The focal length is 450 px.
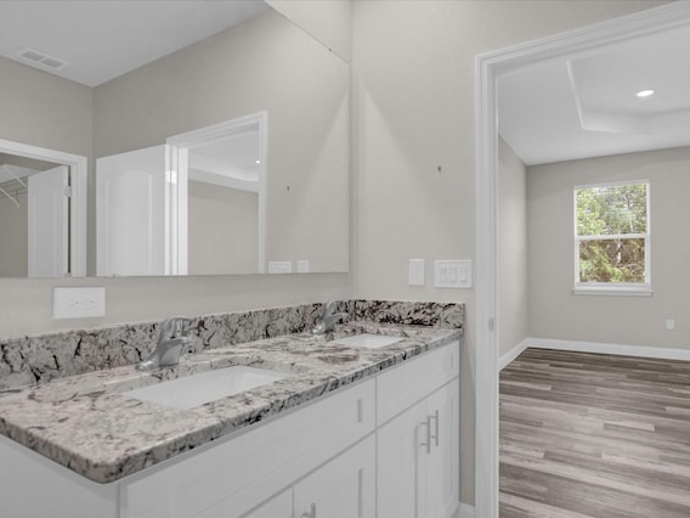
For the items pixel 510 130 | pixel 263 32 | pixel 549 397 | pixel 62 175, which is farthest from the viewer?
pixel 510 130

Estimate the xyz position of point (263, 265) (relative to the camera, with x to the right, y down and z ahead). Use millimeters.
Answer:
(-337, 27, 1860)

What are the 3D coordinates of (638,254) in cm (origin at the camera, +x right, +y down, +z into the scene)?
(367, -5, 573)

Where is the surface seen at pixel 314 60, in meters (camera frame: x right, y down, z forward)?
(-0.15, -0.93, 2.13)

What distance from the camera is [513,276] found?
18.1 ft

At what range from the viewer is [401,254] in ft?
7.15

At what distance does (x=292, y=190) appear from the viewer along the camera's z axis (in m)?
2.06

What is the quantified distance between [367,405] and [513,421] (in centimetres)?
245

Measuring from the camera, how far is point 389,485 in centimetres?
142

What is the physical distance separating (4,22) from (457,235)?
167 centimetres

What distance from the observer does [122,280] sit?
4.37 ft

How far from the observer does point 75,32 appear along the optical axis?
4.00 ft

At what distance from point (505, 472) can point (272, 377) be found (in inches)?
71.2

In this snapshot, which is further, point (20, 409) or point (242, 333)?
point (242, 333)

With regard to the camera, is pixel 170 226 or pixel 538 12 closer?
pixel 170 226

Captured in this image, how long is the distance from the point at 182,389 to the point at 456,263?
1255 mm

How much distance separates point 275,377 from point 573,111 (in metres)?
4.00

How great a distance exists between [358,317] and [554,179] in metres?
4.93

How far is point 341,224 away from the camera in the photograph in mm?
2275

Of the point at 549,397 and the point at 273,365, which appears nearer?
the point at 273,365

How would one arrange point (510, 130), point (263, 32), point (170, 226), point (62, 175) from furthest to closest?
1. point (510, 130)
2. point (263, 32)
3. point (170, 226)
4. point (62, 175)

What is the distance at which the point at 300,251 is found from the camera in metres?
2.07

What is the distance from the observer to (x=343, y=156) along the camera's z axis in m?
2.28
